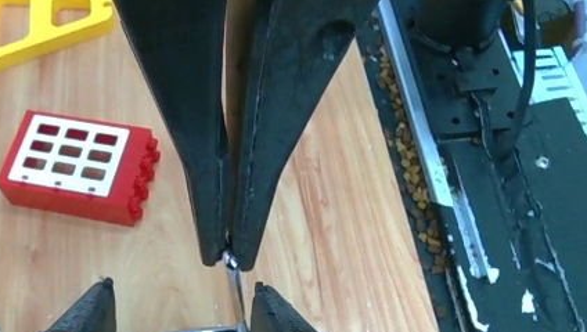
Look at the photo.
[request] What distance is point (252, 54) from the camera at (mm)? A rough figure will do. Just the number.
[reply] 116
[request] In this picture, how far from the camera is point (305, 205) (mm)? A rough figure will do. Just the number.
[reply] 429
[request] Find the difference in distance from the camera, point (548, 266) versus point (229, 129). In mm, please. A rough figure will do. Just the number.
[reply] 280
